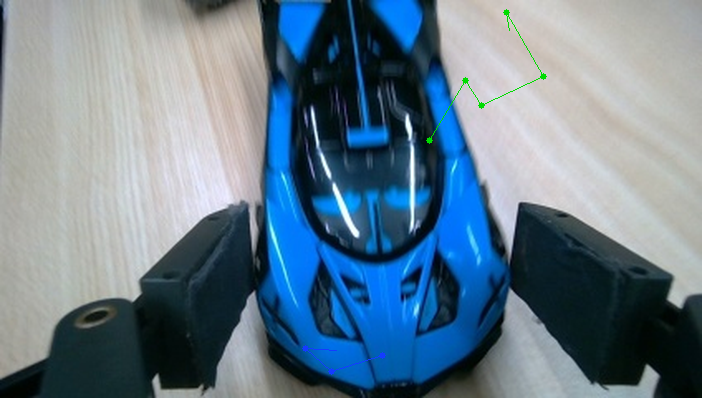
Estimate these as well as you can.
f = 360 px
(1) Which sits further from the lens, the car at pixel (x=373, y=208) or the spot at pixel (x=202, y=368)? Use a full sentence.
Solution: Out of the spot at pixel (x=202, y=368) and the car at pixel (x=373, y=208), the one further from the camera is the car at pixel (x=373, y=208).
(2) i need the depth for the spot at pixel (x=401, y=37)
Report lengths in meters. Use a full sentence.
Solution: The camera is separated from the spot at pixel (x=401, y=37) by 0.099 m.
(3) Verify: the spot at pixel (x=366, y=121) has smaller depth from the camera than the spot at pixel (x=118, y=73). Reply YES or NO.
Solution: YES
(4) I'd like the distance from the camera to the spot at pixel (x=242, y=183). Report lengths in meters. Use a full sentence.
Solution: From the lens, the spot at pixel (x=242, y=183) is about 0.135 m away.
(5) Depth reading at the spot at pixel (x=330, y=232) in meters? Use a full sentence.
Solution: As far as I can tell, the spot at pixel (x=330, y=232) is 0.083 m from the camera.
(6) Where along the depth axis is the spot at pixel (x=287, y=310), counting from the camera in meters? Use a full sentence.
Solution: The spot at pixel (x=287, y=310) sits 0.079 m from the camera.
